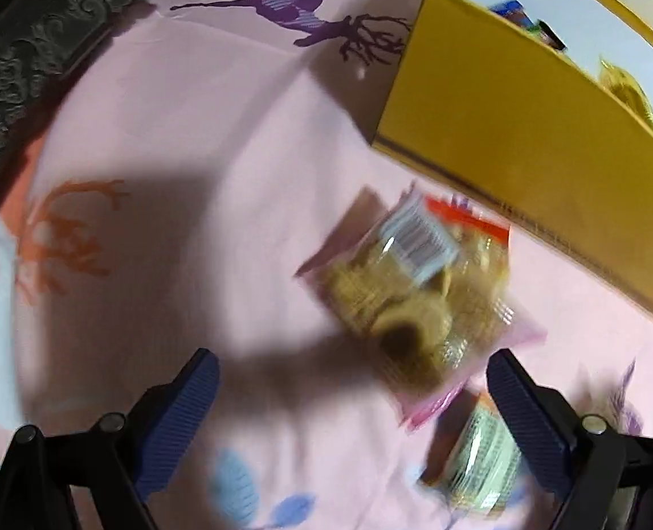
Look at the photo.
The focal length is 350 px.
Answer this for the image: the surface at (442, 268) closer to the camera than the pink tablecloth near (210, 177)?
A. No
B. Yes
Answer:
B. Yes
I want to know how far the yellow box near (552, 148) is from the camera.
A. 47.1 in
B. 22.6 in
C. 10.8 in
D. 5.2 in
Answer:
D. 5.2 in
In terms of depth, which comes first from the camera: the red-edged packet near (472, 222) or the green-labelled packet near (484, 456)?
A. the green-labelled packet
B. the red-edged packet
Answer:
A. the green-labelled packet
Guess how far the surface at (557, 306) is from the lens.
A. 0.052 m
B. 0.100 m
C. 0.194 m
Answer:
C. 0.194 m
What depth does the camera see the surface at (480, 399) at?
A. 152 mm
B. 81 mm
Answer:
A. 152 mm
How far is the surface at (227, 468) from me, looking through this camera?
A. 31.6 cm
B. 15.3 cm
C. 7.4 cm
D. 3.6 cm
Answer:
B. 15.3 cm
